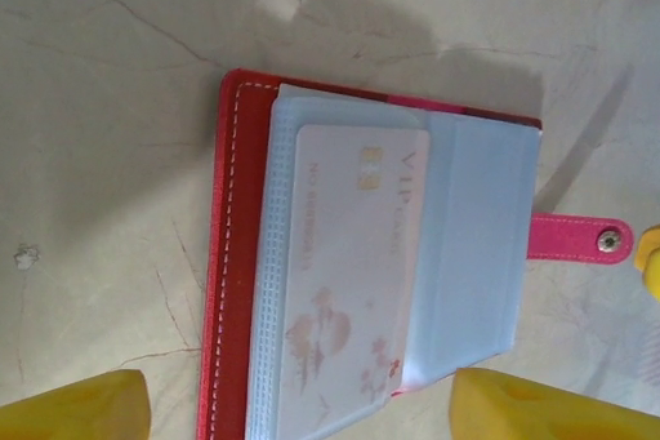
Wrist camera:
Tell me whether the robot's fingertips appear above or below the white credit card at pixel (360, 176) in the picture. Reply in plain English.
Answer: In the picture, the robot's fingertips are below the white credit card at pixel (360, 176).
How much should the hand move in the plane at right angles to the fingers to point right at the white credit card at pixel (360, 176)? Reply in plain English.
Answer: Before approaching the white credit card at pixel (360, 176), the arm must first move 17 millimetres to the right and 19 millimetres up.
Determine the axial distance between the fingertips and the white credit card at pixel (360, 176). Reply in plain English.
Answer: In the pointing direction, the distance still to close between the jaws and the white credit card at pixel (360, 176) is 58 millimetres.
